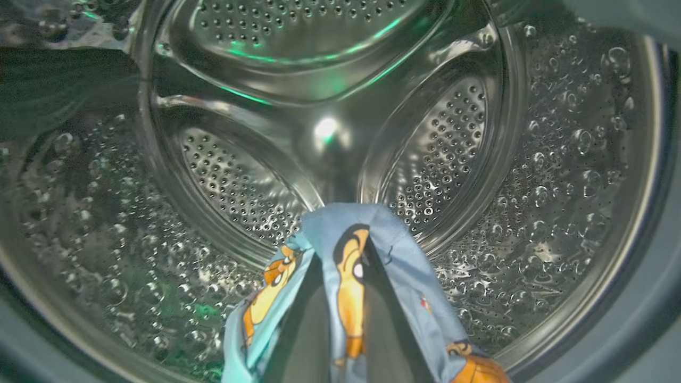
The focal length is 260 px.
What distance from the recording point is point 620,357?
0.541 ft

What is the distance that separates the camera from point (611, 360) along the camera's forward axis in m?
0.170
